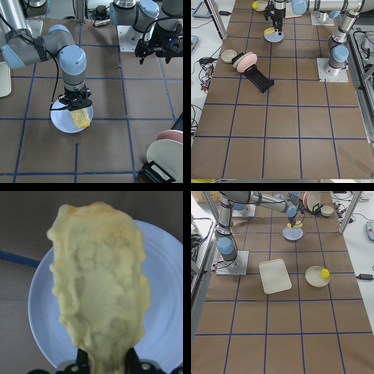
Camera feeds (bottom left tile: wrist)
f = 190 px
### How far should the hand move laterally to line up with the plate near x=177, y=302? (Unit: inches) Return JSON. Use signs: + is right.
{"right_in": 3.7}

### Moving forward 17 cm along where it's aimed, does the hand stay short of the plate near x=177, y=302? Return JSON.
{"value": false}

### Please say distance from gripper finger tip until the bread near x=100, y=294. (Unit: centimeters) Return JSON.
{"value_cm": 6.4}

